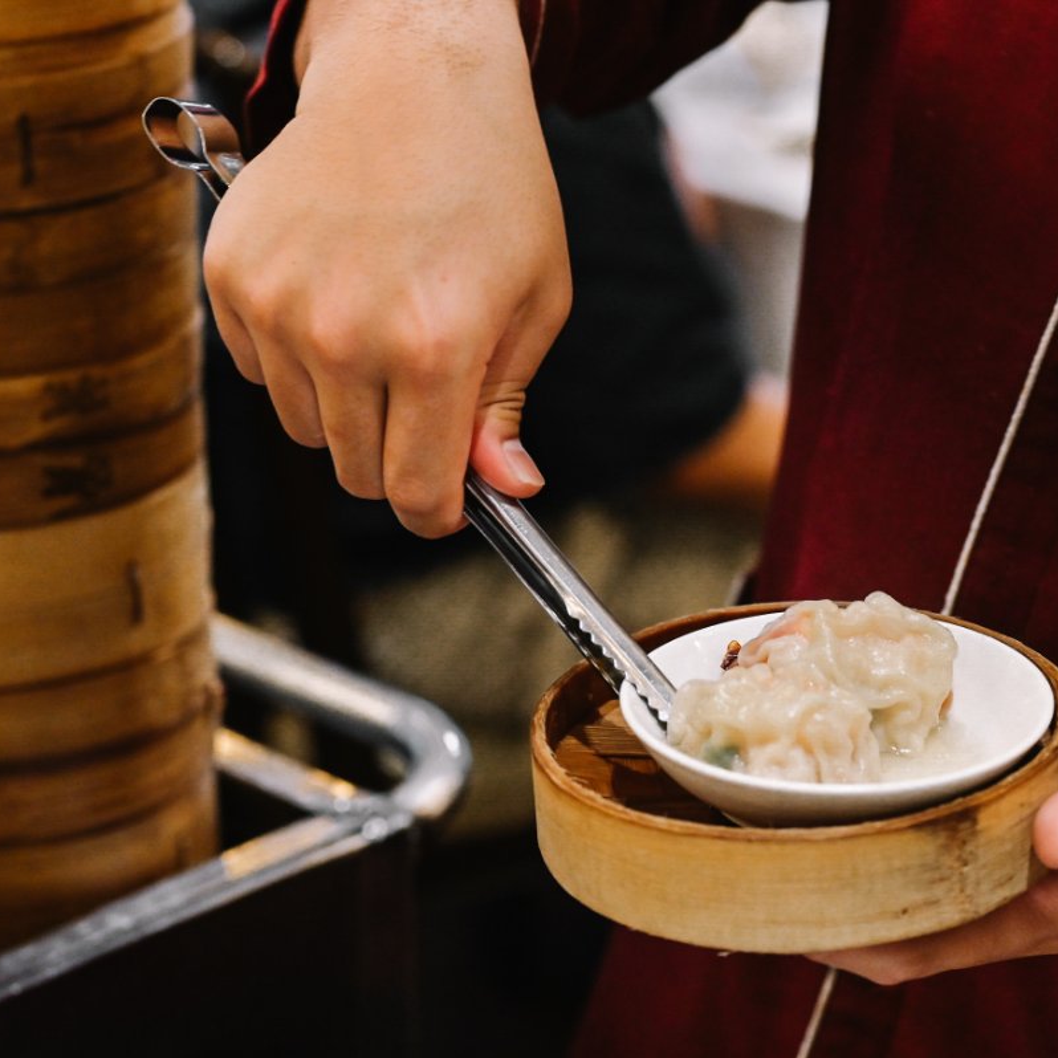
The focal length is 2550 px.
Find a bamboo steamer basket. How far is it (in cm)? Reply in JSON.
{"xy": [774, 867], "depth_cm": 65.1}
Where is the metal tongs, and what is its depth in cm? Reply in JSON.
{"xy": [479, 499], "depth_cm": 73.9}
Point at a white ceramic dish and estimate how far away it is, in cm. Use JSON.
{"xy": [973, 712], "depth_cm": 74.8}
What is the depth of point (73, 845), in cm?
88.6
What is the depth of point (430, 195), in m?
0.72
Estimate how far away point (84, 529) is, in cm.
85.1
